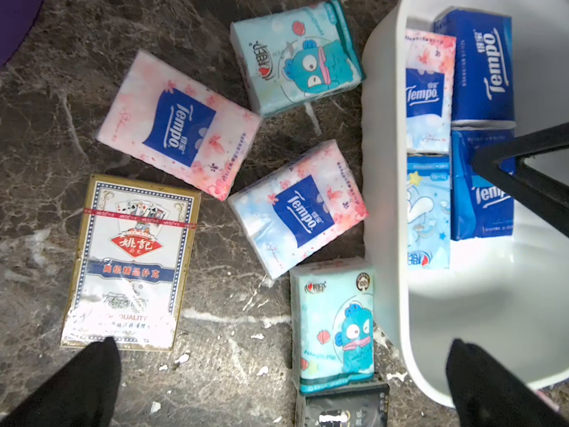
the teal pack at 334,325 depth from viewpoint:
0.21 meters
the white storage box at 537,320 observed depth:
0.25 meters
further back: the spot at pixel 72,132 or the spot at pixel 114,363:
the spot at pixel 72,132
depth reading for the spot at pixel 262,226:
0.19 meters
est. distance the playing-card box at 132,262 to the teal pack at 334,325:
0.12 meters
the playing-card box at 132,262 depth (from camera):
0.19 meters
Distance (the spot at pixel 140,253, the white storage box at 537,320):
0.28 meters
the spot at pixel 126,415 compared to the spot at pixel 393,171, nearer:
the spot at pixel 393,171
